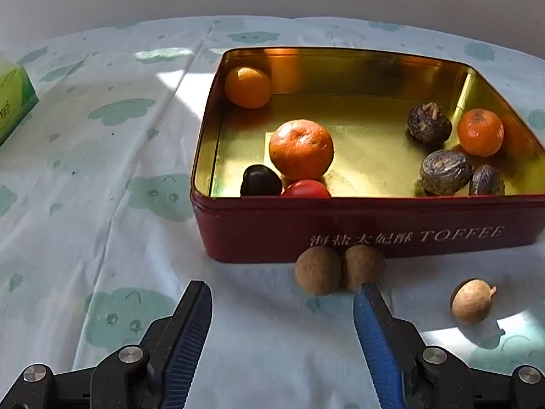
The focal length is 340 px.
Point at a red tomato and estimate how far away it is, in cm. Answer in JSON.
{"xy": [314, 187], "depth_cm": 19.0}
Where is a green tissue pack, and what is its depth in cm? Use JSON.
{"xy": [5, 97], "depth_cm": 25.6}
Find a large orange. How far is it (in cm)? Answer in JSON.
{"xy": [246, 87], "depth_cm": 26.6}
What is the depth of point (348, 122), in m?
0.28
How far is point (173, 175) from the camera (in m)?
0.23
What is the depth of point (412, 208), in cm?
15.6
